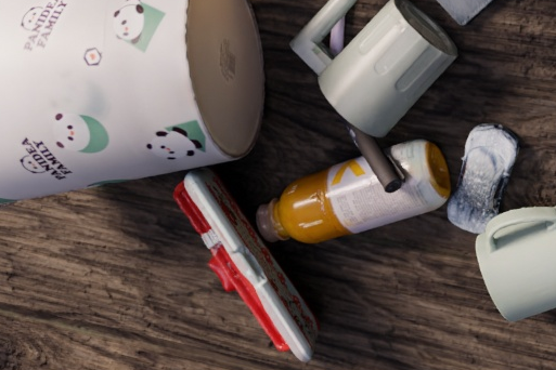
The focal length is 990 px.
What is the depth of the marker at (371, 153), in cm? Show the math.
Edge pixels: (348, 122), (394, 192)
True size parallel to the image plane ≈ 7.6 cm
Size in pixels = √((394 - 348)² + (192 - 122)²) = 84 px
Distance = focal length · true size / size in pixels = 990 · 7.6 / 84 = 89.6 cm
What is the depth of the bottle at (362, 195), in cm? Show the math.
Edge pixels: (256, 223), (448, 168)
True size parallel to the image plane ≈ 18.8 cm
Size in pixels = √((448 - 256)² + (223 - 168)²) = 200 px
Distance = focal length · true size / size in pixels = 990 · 18.8 / 200 = 93.1 cm
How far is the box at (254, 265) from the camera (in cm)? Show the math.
Edge pixels: (183, 178), (310, 361)
True size parallel to the image plane ≈ 21.3 cm
Size in pixels = √((310 - 183)² + (361 - 178)²) = 223 px
Distance = focal length · true size / size in pixels = 990 · 21.3 / 223 = 94.6 cm
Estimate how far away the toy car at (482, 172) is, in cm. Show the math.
Edge pixels: (499, 125), (464, 231)
True size parallel to the image plane ≈ 10.3 cm
Size in pixels = √((499 - 464)² + (231 - 125)²) = 112 px
Distance = focal length · true size / size in pixels = 990 · 10.3 / 112 = 91.0 cm
